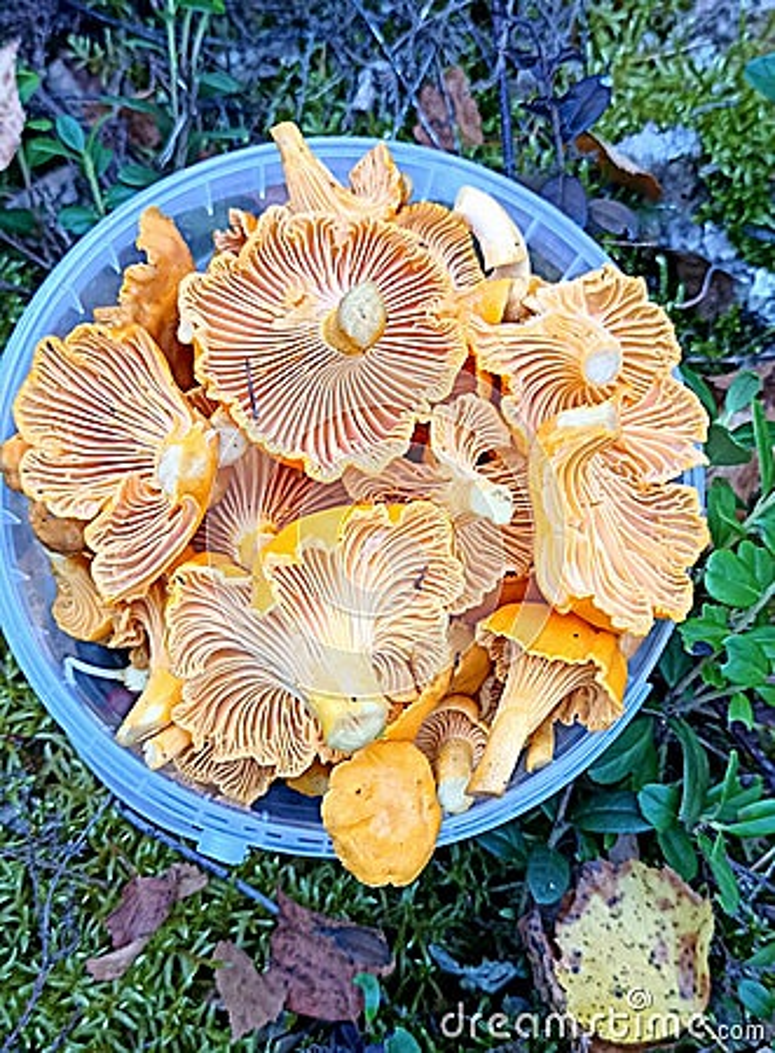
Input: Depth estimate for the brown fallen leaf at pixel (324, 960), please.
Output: I'd estimate 53.8 centimeters.
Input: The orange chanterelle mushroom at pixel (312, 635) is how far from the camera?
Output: That's 46.0 centimeters.
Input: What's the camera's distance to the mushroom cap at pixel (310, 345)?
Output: About 46.6 centimeters from the camera.
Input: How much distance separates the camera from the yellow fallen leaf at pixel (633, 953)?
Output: It's about 52.9 centimeters away.
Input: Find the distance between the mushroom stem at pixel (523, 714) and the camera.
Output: The camera is 47.2 centimeters from the mushroom stem at pixel (523, 714).
